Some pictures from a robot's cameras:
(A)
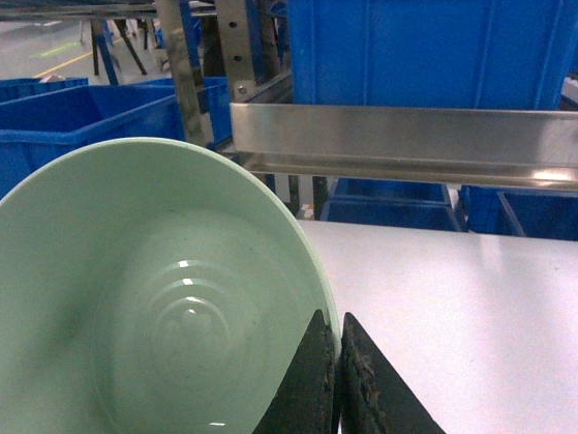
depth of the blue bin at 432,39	482 mm
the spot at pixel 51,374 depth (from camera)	142 mm
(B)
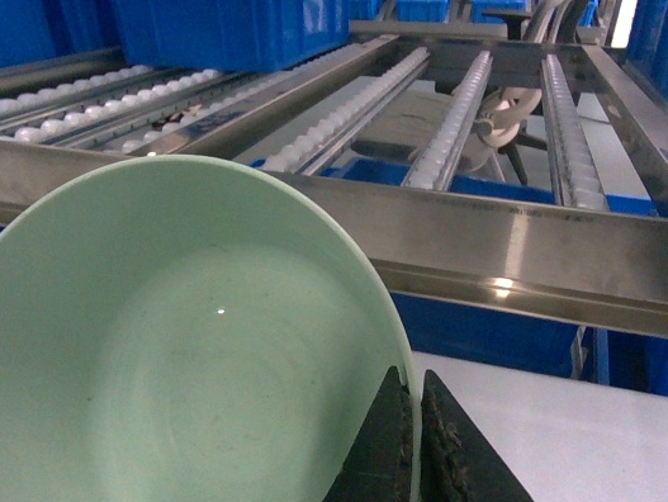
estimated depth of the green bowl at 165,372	152 mm
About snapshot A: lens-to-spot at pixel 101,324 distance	153 mm
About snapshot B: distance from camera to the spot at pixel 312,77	805 mm
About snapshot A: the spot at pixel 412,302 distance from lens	498 mm
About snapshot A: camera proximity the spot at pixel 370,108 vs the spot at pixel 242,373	the spot at pixel 242,373
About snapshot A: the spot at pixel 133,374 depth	149 mm
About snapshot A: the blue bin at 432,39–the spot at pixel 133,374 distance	479 mm
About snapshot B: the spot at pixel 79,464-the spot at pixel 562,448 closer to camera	the spot at pixel 79,464
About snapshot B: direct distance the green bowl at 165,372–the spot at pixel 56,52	1015 mm
